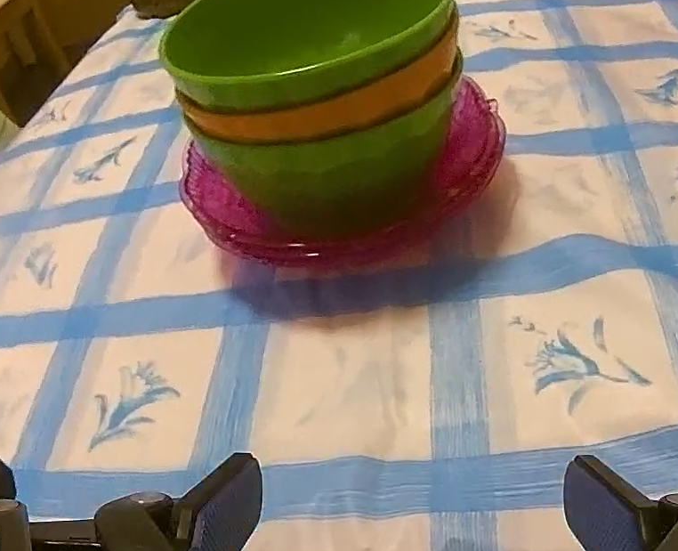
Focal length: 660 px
Which is at a greater distance from the camera, the spot at x=351, y=175 or the spot at x=455, y=519? Answer: The spot at x=351, y=175.
What distance is the spot at x=638, y=400 from the camera at? Answer: 25.8cm.
How much distance separates the camera from the spot at x=619, y=36? Answer: 49.3cm.
For this image, determine the depth of the spot at x=493, y=521. Answer: 24.3cm.
Depth of the spot at x=47, y=8 from the viewer? Answer: 217.4cm.
